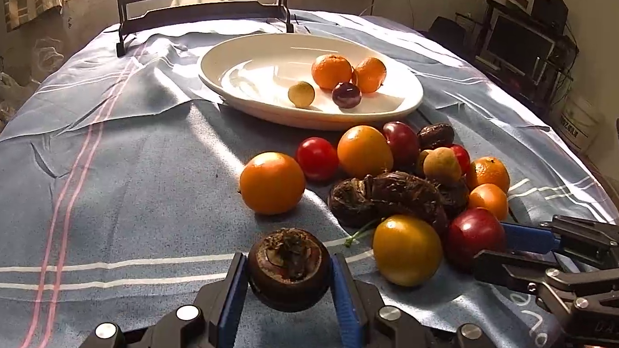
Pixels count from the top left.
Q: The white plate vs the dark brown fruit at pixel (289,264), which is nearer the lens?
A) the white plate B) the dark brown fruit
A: B
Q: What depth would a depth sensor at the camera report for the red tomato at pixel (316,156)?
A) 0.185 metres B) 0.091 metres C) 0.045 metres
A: A
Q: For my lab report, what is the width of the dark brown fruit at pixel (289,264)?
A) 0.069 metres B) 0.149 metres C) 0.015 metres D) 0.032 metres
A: D
